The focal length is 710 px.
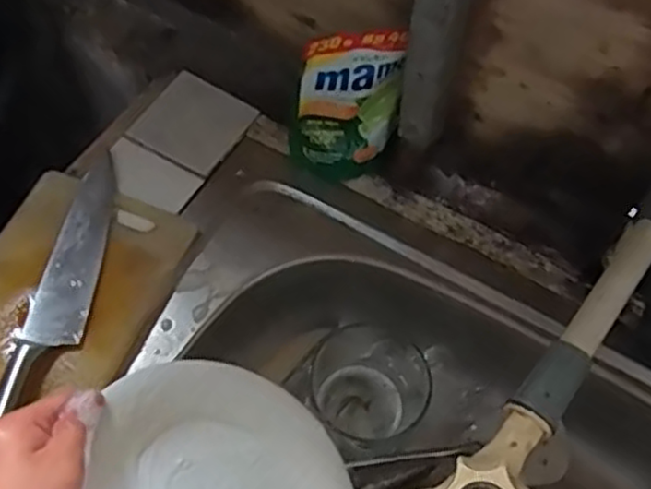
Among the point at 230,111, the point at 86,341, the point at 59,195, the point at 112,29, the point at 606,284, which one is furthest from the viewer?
the point at 112,29

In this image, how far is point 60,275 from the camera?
1.884 ft

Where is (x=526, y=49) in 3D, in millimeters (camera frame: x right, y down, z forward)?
(146, -141, 514)

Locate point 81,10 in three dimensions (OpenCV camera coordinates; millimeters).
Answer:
(-259, -248, 757)

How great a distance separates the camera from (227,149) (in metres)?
0.67

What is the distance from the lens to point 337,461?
19.03 inches

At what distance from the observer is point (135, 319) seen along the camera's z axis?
1.834 ft

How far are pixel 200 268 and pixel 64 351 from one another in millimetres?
126

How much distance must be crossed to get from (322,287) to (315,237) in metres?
0.05

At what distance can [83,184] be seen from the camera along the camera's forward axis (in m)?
0.62

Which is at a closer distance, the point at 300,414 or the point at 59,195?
the point at 300,414

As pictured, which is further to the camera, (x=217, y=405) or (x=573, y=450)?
(x=573, y=450)

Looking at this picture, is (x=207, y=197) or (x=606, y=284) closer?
(x=606, y=284)

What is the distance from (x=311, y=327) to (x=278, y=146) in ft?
0.57

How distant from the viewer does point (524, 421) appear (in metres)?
0.42

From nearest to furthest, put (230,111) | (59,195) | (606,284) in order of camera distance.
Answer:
(606,284) → (59,195) → (230,111)

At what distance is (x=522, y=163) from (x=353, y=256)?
6.68 inches

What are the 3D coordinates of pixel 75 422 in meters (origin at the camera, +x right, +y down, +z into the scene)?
(-0.139, 0.098, 0.395)

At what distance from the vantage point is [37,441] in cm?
37.6

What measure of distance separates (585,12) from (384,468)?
390 mm

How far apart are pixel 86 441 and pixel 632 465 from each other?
0.45 metres

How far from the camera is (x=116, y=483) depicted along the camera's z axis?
419 millimetres

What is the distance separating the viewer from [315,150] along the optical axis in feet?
2.07
